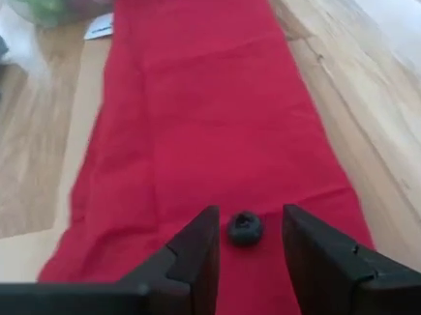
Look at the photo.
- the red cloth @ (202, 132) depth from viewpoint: 16.8 cm
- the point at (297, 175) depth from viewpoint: 14.5 cm
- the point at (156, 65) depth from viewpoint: 20.3 cm
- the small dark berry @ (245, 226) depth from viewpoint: 12.8 cm
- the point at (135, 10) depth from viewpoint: 24.7 cm
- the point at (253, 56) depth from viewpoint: 20.1 cm
